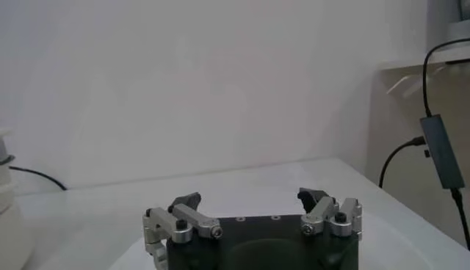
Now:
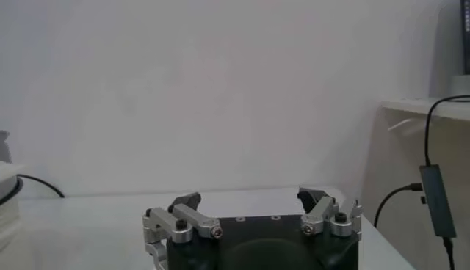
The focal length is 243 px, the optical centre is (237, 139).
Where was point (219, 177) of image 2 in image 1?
[219, 158]
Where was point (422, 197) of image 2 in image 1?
[426, 151]
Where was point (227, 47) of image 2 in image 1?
[214, 22]
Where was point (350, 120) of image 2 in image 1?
[347, 87]
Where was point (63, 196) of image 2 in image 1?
[65, 188]
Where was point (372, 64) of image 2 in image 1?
[364, 26]
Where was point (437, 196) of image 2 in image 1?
[440, 146]
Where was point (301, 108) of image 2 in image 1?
[295, 79]
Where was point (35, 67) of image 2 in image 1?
[25, 60]
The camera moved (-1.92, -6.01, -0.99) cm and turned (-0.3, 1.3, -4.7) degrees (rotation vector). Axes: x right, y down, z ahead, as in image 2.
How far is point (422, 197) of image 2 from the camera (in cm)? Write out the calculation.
Same point in image 1: (426, 151)
Lens distortion: small
With the camera's turn undone = (426, 151) rotated by (0.3, -1.3, 4.7) degrees = (416, 164)
Disparity in y = 164 − 197 = -33 px
Pixels from centre = 164 − 139 = 25 px
Depth = (focal length × move down − pixels from centre × move ahead) ÷ disparity = (243 × (-6.01) − 25 × (-0.99)) ÷ (-33) = (-1460.43 − (-24.75)) ÷ (-33) = -1435.68 ÷ (-33) = 43.5 cm
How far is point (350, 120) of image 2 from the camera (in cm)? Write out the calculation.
Same point in image 1: (347, 87)
Lens distortion: small
With the camera's turn undone = (347, 87) rotated by (0.3, -1.3, 4.7) degrees = (344, 95)
Disparity in y = 95 − 120 = -25 px
Pixels from centre = 95 − 139 = -44 px
Depth = (focal length × move down − pixels from centre × move ahead) ÷ disparity = (243 × (-6.01) − (-44) × (-0.99)) ÷ (-25) = (-1460.43 − 43.56) ÷ (-25) = -1503.99 ÷ (-25) = 60.2 cm
